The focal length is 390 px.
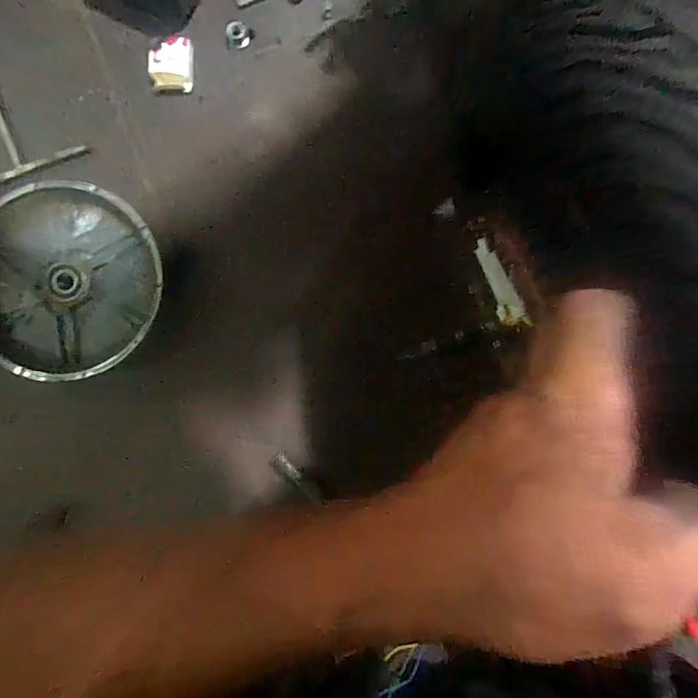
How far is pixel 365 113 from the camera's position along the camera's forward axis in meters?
0.472

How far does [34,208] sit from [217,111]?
24.6 cm

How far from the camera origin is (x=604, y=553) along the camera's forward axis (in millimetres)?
96

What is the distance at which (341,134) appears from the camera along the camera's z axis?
0.478 metres

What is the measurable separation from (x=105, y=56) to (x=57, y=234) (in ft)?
0.783

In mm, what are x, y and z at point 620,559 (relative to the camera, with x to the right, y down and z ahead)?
(66, 52, 95)

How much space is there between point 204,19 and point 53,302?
40.3 cm

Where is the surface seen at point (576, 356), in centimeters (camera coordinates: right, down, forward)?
(7.2, 0.3, 12.3)

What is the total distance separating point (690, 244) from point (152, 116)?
0.581m

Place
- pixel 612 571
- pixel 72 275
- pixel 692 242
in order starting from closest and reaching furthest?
pixel 612 571 < pixel 692 242 < pixel 72 275

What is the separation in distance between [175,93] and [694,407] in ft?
1.982

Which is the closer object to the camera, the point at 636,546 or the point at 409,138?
the point at 636,546

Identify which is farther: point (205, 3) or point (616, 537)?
point (205, 3)

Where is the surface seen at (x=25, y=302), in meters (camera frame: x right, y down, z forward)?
(-0.387, -0.055, 0.463)

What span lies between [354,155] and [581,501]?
471 millimetres

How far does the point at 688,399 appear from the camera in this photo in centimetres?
13.2

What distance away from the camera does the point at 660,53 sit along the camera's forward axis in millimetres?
132

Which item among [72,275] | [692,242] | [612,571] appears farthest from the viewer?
[72,275]

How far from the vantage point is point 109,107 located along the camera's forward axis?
1.617ft

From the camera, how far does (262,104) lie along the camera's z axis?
0.491m

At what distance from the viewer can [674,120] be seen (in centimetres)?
12.8

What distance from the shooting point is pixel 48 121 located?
48.5cm

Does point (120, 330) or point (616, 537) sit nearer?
point (616, 537)
